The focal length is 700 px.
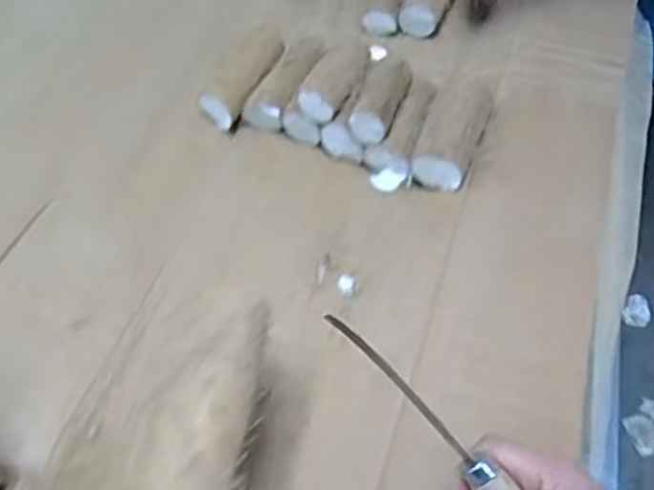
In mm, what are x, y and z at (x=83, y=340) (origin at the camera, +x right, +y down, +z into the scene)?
(-199, 78, 585)

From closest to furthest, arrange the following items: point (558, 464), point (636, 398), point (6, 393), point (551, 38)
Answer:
point (558, 464), point (6, 393), point (551, 38), point (636, 398)

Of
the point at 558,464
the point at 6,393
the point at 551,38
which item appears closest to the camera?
the point at 558,464

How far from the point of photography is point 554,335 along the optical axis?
21.68 inches

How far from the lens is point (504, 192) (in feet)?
2.081

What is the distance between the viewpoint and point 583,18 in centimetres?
76.4

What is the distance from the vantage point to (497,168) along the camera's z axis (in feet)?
2.119

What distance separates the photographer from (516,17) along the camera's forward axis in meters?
0.784

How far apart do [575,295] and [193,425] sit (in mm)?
355

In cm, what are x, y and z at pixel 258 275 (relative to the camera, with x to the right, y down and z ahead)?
(-6.1, 2.7, 62.6)

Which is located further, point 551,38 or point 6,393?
point 551,38

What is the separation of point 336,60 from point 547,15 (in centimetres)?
26.5

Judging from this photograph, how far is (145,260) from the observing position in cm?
63.8

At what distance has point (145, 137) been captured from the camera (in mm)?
716

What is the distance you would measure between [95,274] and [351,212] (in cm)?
23.8

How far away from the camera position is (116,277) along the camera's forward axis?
2.047 feet

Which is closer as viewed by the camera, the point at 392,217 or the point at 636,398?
the point at 392,217

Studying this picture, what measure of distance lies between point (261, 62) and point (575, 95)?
0.321 metres

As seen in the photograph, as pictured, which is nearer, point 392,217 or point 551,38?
point 392,217

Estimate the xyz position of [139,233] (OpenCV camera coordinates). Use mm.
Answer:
(-174, -11, 657)

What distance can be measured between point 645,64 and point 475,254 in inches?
12.93

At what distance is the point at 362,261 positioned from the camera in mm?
629

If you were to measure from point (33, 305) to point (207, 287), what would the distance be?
0.469ft
